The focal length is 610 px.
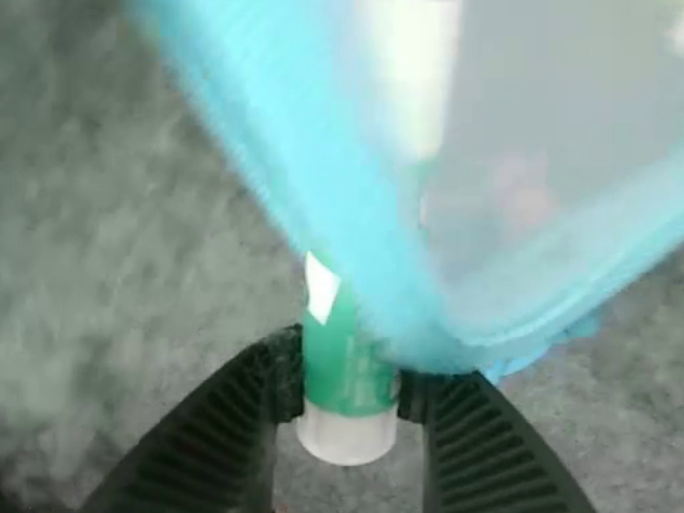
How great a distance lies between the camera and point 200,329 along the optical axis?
7.67 inches

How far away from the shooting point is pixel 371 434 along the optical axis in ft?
0.39

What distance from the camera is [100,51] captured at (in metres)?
0.16

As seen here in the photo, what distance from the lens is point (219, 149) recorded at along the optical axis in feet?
0.56

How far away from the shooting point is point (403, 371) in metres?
0.12

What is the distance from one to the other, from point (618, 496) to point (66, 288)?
19.8cm

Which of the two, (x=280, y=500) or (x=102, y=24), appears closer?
(x=102, y=24)

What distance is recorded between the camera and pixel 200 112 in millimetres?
166

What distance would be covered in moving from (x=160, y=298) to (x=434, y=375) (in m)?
0.10

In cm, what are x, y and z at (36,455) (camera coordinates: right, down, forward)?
(-10.4, 6.8, 21.6)

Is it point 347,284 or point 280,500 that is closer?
point 347,284

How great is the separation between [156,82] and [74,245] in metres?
0.06

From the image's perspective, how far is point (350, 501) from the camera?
0.22m

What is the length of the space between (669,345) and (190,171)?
0.518 ft

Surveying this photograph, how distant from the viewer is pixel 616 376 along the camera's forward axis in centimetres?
19.7

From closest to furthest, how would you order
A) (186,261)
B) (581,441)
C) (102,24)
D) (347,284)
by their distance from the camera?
(347,284) → (102,24) → (186,261) → (581,441)

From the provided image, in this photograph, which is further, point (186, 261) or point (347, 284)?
point (186, 261)

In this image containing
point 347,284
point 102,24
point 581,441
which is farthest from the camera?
point 581,441

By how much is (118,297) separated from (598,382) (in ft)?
0.51

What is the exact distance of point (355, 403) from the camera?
11.5 centimetres

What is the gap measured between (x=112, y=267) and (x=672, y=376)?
18.0cm

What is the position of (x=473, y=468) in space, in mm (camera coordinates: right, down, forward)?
(20, 32, 93)

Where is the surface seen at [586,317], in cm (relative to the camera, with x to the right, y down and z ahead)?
(7.7, 1.9, 18.9)
